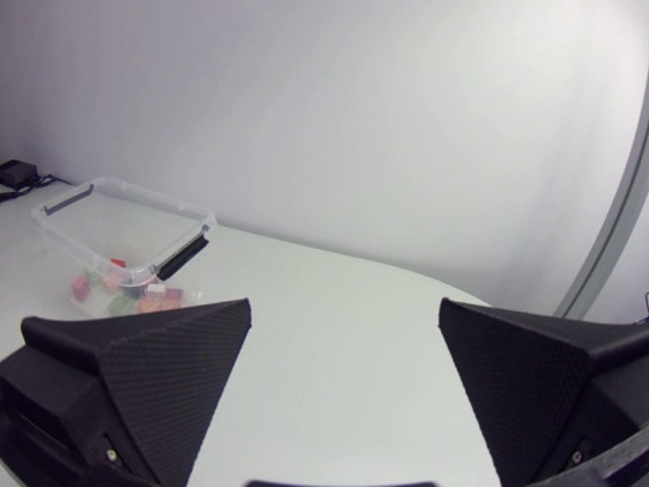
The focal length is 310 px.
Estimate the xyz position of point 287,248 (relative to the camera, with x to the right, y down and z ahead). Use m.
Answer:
(-0.089, 0.012, 0.729)

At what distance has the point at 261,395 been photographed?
0.38 metres

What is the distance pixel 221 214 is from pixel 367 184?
376mm

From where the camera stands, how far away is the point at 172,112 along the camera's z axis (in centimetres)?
64.4

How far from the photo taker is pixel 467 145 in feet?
2.00

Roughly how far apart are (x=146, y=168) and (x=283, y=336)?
1.951 ft

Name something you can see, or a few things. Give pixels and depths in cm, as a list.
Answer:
- container [131,215]: 46.4 cm

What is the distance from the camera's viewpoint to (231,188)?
2.375 ft

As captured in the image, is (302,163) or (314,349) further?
(302,163)

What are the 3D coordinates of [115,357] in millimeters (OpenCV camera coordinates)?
(-38, 21, 44)

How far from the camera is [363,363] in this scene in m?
0.47

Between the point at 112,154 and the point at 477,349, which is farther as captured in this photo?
the point at 112,154

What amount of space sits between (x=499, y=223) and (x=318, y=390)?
0.59 m

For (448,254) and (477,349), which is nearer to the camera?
(477,349)

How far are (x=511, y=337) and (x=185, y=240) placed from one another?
0.38 m

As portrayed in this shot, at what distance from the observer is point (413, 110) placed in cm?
58.9

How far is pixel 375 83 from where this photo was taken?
0.57 meters

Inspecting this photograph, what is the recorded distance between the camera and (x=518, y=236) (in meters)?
0.69
